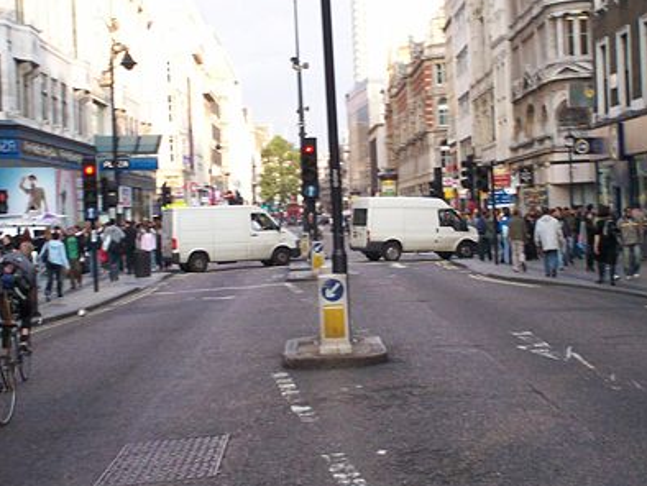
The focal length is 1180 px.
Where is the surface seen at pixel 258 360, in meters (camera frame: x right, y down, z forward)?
(-0.80, 1.45, 14.65)

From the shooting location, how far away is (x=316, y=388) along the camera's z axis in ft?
39.3

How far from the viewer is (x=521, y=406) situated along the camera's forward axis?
1028 cm

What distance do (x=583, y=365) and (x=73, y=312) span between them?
1579cm

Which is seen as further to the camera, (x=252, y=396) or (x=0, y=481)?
(x=252, y=396)

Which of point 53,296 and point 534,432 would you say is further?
point 53,296

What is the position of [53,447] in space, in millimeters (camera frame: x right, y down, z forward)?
(-2204, 1665, 9728)

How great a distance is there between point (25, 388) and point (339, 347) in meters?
3.62

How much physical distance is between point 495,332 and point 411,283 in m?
12.8

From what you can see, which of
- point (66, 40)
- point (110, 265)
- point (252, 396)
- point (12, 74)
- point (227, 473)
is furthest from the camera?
point (66, 40)

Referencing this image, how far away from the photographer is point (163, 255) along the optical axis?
149 feet

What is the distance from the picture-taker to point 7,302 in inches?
469

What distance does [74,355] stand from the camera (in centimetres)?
1692

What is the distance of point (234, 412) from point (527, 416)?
2667mm

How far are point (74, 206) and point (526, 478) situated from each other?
171 ft

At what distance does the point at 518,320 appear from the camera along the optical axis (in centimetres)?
1843

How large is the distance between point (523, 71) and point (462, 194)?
2138cm

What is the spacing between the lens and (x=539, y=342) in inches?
603

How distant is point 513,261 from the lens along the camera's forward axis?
118ft

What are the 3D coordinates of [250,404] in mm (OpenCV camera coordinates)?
(-684, 1513, 11132)

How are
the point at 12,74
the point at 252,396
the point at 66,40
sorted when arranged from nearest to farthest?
the point at 252,396, the point at 12,74, the point at 66,40

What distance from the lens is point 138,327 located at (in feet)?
68.8

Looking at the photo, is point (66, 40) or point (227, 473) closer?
point (227, 473)
